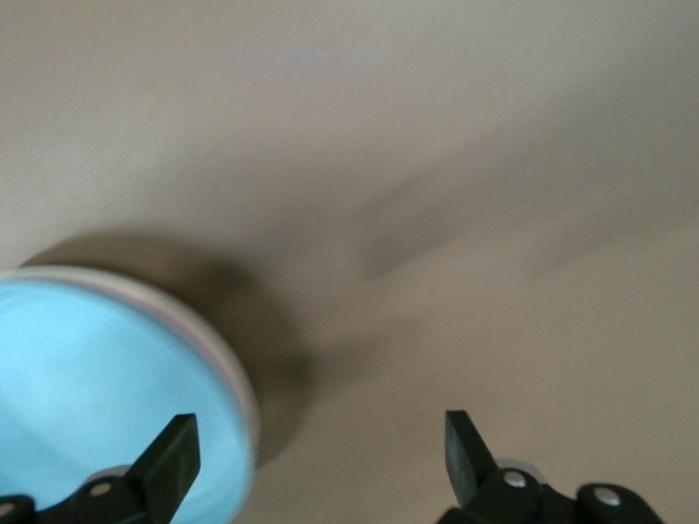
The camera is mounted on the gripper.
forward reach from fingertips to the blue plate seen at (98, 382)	8.1cm.
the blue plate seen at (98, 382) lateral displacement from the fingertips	Left: 13.7cm.
